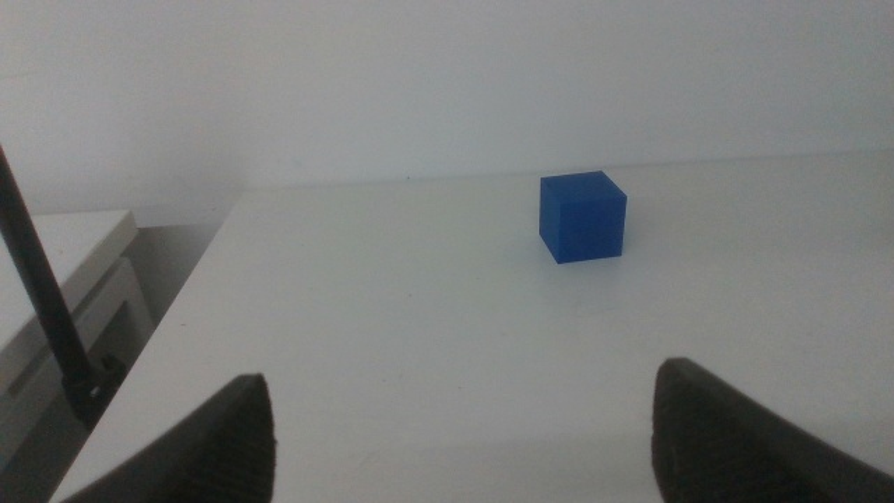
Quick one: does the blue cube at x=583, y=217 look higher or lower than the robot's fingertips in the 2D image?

higher

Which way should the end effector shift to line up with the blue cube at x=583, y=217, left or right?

right

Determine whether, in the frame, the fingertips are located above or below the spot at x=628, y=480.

above

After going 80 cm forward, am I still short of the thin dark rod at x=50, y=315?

no

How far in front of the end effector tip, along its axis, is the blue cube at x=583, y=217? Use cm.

34.2 cm

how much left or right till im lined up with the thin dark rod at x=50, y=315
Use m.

left: 0.286 m

